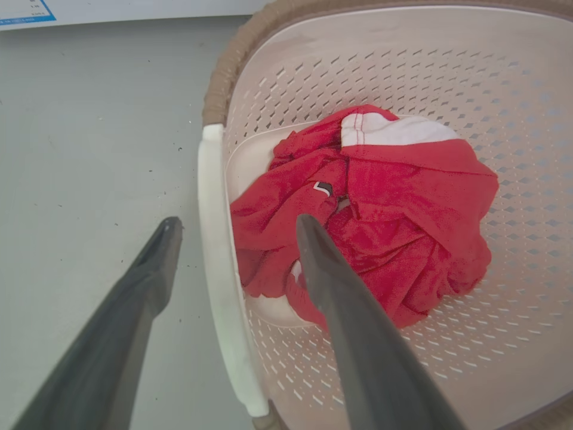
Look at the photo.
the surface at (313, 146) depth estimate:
28.3 centimeters
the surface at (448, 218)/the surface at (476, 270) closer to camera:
The surface at (448, 218)
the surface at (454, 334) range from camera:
27.7 centimeters
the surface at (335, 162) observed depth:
27.7 centimeters
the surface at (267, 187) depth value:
28.1 centimeters
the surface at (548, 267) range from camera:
28.6 centimeters
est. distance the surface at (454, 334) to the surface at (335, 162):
18.4 centimeters
